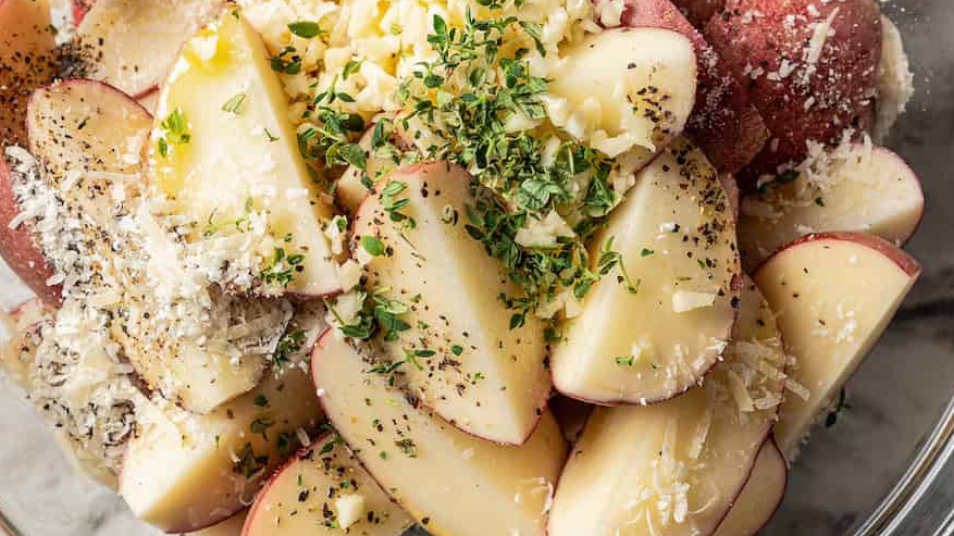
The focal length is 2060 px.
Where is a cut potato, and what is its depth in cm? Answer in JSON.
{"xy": [121, 239], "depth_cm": 37.7}
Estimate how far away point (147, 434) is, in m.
0.394
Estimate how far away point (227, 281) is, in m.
0.361
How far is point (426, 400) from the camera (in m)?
0.371
